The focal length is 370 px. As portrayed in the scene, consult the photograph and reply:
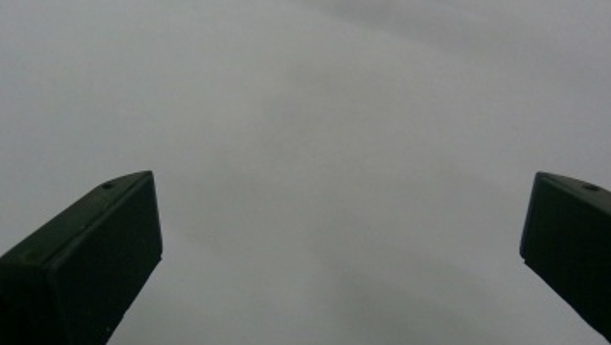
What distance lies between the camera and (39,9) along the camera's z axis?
241 millimetres

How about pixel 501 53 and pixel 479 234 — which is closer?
pixel 479 234

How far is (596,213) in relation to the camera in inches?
2.84

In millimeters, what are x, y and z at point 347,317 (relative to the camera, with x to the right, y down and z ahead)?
(17, 58, 149)

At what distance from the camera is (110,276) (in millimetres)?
72

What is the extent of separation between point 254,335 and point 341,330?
0.114 feet

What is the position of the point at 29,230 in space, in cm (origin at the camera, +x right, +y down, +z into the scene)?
(-13.1, 2.8, 17.3)

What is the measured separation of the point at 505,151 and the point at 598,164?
4.2cm

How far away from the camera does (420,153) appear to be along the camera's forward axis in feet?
0.59

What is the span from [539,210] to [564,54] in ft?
0.53

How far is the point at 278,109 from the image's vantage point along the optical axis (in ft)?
0.64

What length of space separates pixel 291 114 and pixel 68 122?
0.404 feet

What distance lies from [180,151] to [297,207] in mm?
68

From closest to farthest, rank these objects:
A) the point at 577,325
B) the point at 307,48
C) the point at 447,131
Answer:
the point at 577,325 < the point at 447,131 < the point at 307,48

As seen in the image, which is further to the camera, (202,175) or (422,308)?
(202,175)

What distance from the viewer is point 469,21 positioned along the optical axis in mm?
215

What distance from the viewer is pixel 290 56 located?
210 mm

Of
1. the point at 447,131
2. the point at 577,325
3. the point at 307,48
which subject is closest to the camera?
the point at 577,325

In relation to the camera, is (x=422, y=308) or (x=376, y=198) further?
(x=376, y=198)

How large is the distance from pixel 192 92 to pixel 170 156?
1.60 inches

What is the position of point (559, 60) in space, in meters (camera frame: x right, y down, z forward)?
(0.138, -0.061, 0.199)

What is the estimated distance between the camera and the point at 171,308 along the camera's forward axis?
0.15 metres

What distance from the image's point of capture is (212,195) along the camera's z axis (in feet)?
0.58
